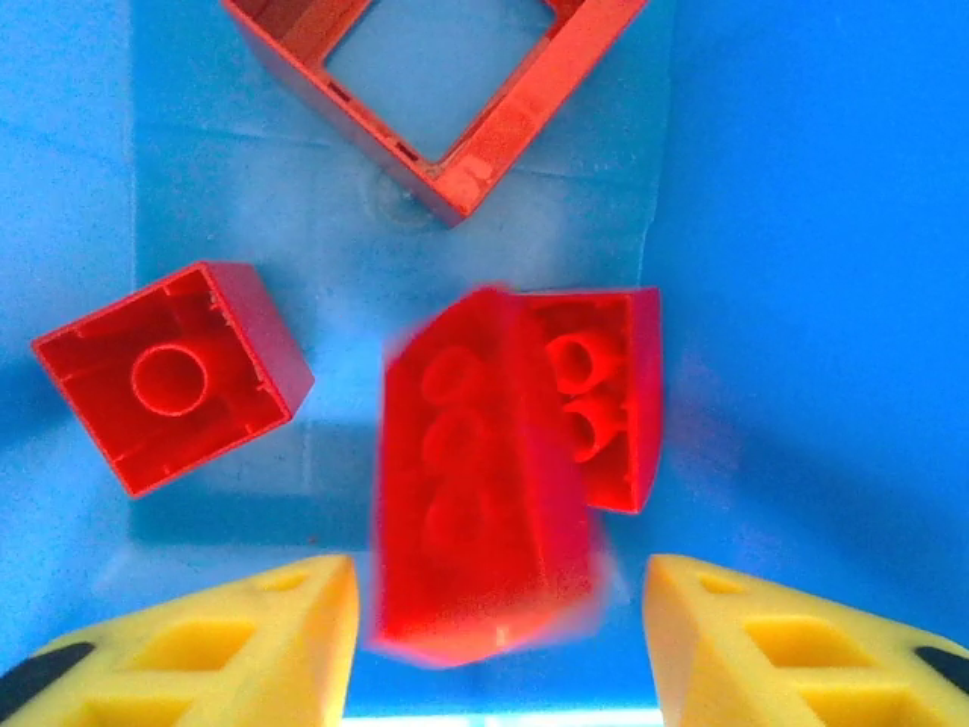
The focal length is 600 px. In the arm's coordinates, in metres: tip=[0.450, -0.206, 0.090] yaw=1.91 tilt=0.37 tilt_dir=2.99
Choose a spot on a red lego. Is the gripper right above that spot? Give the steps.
Red lego: at (186, 370)
Where the gripper would land: (454, 464)
Offset right in the picture ≈ -0.054 m
Offset up in the picture ≈ 0.032 m
Picture right, in the arm's axes = (cos(yaw), sin(yaw)) = (cos(1.91), sin(1.91)) = (-0.333, 0.943)
Picture up, in the arm's axes = (-sin(yaw), cos(yaw)) = (-0.943, -0.333)
Move = offset right × picture right + offset up × picture up = -0.054 × (-0.333, 0.943) + 0.032 × (-0.943, -0.333) = (-0.012, -0.062) m
Goal = tip + move = (0.450, -0.206) + (-0.012, -0.062) = (0.438, -0.268) m
Distance to move = √((-0.012)² + (-0.062)²) = 0.063 m
Lined up (within 0.02 m)? 0.063 ≥ 0.02, so no
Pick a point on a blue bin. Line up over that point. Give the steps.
Blue bin: at (759, 159)
Where the gripper would land: (454, 464)
Offset right in the picture ≈ 0.059 m
Offset up in the picture ≈ 0.072 m
Picture right, in the arm's axes = (cos(yaw), sin(yaw)) = (cos(1.91), sin(1.91)) = (-0.333, 0.943)
Picture up, in the arm's axes = (-sin(yaw), cos(yaw)) = (-0.943, -0.333)
Move = offset right × picture right + offset up × picture up = 0.059 × (-0.333, 0.943) + 0.072 × (-0.943, -0.333) = (-0.088, 0.032) m
Goal = tip + move = (0.450, -0.206) + (-0.088, 0.032) = (0.362, -0.174) m
Distance to move = √((-0.088)² + 0.032²) = 0.094 m
Lined up to begin with (within 0.02 m)? 0.094 ≥ 0.02, so no
